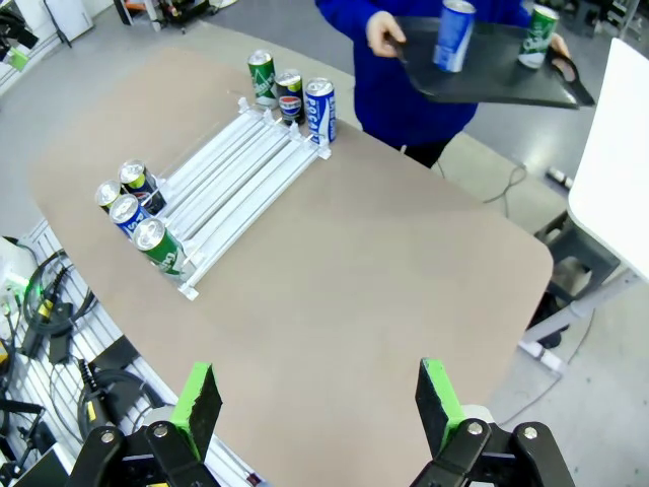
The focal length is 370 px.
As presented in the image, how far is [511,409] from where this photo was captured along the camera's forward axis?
1.302 meters

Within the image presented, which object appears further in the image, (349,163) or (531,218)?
(531,218)

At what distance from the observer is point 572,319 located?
0.992 metres

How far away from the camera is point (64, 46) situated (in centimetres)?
274.7

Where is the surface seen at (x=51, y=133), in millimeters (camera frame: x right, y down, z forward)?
(-2043, -887, 2108)

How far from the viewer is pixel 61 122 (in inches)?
84.79

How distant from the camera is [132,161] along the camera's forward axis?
57.1 centimetres

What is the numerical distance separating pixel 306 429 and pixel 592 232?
0.670 m

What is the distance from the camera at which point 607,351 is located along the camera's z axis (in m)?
1.349

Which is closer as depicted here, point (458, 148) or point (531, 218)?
point (531, 218)

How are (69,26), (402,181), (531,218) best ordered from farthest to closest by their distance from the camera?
(69,26) → (531,218) → (402,181)

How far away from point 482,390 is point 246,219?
0.486 metres

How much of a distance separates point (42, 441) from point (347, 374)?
748 mm

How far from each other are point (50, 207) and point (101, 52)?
9.298ft

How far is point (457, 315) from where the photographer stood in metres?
0.560

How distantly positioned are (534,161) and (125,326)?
2.096 meters

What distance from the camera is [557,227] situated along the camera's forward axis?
4.785 ft

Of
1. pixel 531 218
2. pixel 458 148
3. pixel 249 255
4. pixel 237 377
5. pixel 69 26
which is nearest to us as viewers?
pixel 237 377

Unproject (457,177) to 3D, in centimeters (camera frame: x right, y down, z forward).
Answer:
(68.5, -38.9, 179.8)

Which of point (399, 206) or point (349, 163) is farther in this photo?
point (349, 163)

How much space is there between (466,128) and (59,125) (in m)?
2.826

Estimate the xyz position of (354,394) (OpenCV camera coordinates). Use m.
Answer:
(0.043, 0.209, 0.517)

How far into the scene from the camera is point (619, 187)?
0.671 meters
